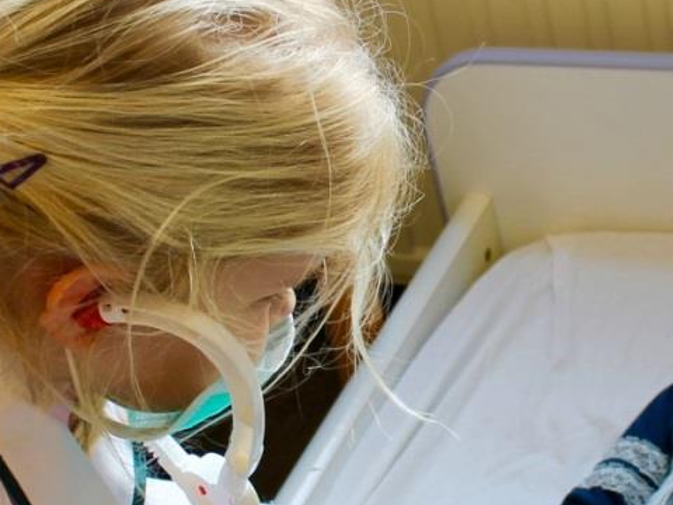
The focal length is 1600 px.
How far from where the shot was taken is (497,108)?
1.82 metres

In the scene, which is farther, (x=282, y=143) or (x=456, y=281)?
(x=456, y=281)

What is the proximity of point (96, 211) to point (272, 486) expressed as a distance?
3.91ft

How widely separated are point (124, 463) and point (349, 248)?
0.85ft

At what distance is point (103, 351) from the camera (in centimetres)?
93

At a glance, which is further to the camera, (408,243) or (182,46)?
(408,243)

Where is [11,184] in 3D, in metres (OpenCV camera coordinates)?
(-0.17, -0.03, 0.85)

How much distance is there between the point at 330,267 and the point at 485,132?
89cm

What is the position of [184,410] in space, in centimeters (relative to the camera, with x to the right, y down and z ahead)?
(-9, 10, 98)

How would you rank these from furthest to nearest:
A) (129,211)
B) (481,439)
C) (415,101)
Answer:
(415,101)
(481,439)
(129,211)

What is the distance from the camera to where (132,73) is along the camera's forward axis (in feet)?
2.80

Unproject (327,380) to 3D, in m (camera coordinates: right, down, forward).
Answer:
(-0.01, 0.17, 2.17)

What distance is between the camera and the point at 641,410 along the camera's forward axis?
1557 mm

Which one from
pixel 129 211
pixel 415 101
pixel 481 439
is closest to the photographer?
pixel 129 211

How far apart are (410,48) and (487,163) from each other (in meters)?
0.23

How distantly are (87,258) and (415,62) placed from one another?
1.21 meters

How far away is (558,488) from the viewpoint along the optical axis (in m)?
1.51

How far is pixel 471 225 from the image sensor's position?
1.85 meters

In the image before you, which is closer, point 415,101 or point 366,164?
point 366,164

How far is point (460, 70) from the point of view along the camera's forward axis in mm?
1805

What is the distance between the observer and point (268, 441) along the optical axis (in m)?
2.10

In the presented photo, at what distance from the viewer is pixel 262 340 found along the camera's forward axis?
37.7 inches

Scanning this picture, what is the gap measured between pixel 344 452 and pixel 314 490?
0.07 metres
